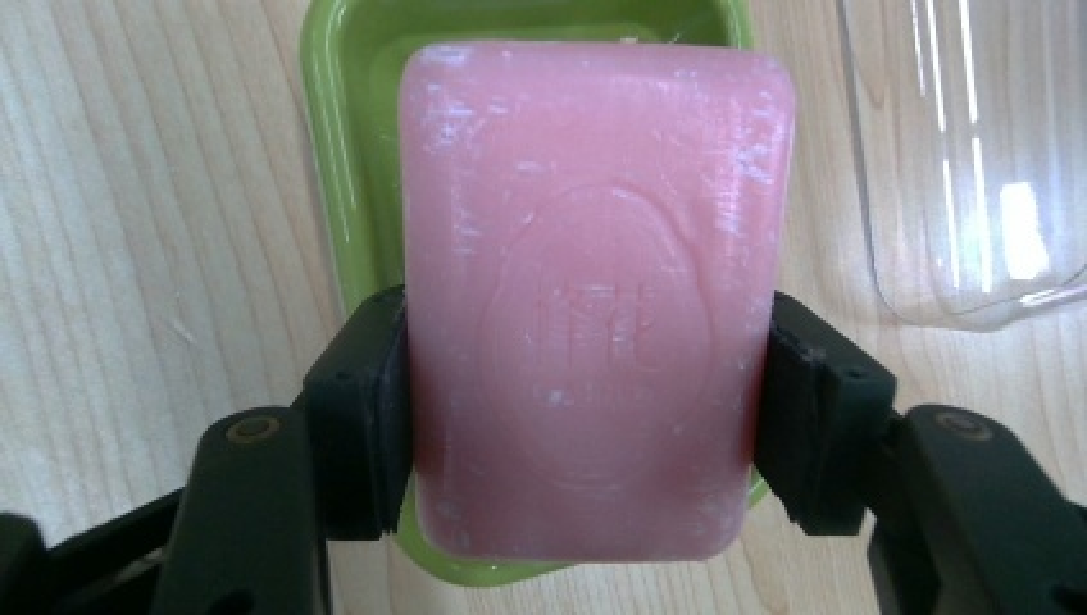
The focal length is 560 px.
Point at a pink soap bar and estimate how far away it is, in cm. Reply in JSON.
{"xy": [593, 152], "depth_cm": 6.4}
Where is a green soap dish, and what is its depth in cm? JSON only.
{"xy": [365, 34], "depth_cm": 10.7}
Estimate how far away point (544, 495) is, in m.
0.075
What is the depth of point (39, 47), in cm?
12.1
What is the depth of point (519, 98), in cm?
6.2
